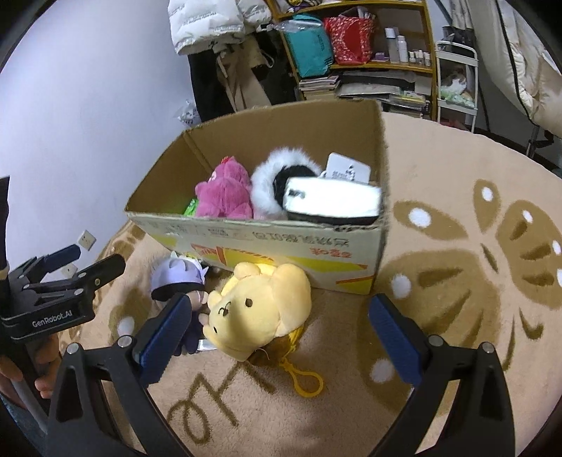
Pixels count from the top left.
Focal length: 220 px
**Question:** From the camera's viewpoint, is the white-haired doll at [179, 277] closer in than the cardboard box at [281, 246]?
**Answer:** no

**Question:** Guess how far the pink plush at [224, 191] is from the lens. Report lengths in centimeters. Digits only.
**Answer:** 21.3

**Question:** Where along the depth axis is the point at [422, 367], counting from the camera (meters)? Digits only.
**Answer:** 0.053

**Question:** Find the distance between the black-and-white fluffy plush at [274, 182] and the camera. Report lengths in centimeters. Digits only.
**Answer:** 15.4

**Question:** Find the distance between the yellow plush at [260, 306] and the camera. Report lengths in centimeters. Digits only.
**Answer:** 14.7

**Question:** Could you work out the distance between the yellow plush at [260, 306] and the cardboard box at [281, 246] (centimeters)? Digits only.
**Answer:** 4.7

